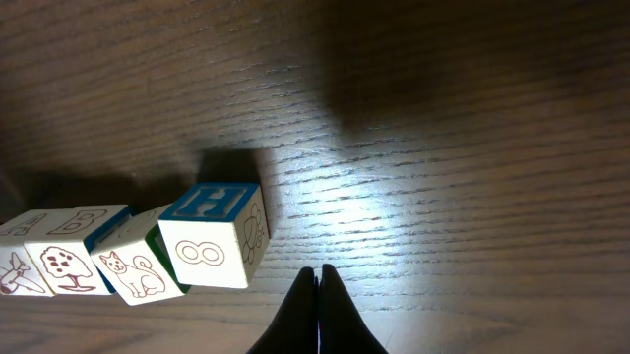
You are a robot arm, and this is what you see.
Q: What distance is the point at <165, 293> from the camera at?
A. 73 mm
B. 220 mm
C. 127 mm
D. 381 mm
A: C
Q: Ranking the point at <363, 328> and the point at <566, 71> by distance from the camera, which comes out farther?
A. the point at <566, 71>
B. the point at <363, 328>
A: A
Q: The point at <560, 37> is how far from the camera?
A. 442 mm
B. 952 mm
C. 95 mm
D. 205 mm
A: C
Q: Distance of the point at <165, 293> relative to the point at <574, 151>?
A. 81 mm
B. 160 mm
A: B
